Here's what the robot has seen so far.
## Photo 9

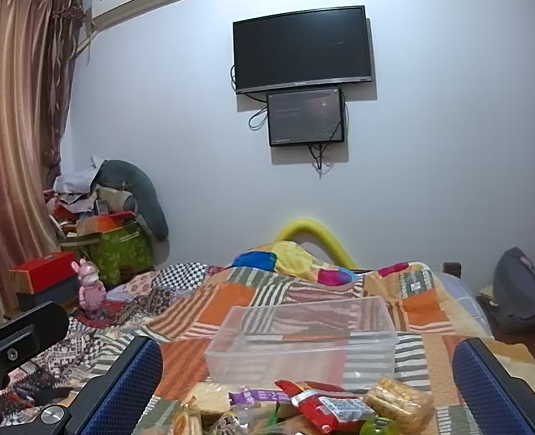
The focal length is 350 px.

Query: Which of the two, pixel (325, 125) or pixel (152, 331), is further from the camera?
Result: pixel (325, 125)
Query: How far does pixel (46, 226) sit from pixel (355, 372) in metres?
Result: 1.99
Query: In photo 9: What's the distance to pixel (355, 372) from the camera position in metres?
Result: 0.40
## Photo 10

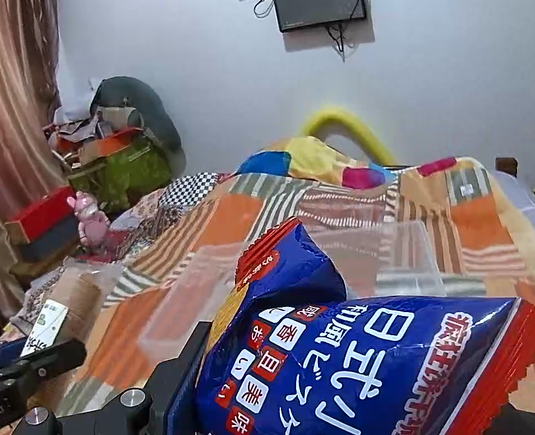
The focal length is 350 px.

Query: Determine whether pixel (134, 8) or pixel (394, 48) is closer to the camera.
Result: pixel (394, 48)
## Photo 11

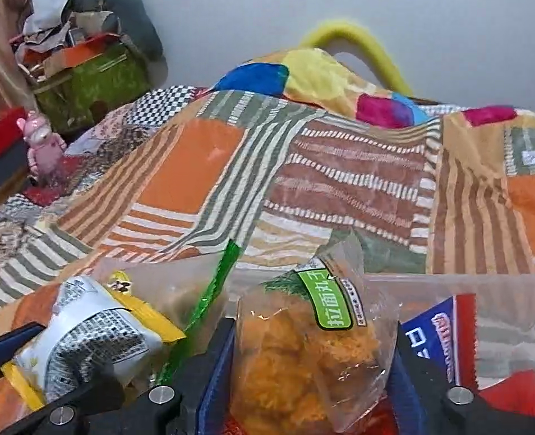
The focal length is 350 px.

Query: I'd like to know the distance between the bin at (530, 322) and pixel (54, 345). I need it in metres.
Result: 0.21
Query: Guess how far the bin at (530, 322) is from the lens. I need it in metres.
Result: 0.12
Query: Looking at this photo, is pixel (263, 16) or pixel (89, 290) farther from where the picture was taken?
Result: pixel (263, 16)
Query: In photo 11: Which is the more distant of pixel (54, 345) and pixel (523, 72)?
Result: pixel (523, 72)
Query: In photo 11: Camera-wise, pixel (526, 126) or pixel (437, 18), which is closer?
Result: pixel (526, 126)
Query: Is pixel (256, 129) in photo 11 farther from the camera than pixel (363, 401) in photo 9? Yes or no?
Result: Yes.
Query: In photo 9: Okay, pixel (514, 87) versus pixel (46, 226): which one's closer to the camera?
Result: pixel (514, 87)
